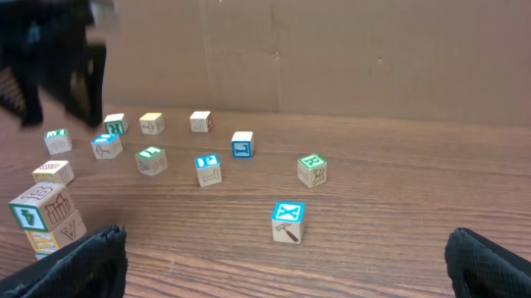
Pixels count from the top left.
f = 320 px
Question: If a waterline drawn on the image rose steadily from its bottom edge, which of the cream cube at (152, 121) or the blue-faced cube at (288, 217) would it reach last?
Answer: The cream cube

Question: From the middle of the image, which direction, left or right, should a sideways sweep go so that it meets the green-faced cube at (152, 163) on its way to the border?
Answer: Left

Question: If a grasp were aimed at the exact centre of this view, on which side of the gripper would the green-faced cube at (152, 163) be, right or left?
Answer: Left

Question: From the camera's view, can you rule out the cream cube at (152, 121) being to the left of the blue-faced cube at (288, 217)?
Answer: No

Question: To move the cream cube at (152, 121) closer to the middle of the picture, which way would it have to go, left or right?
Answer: Right

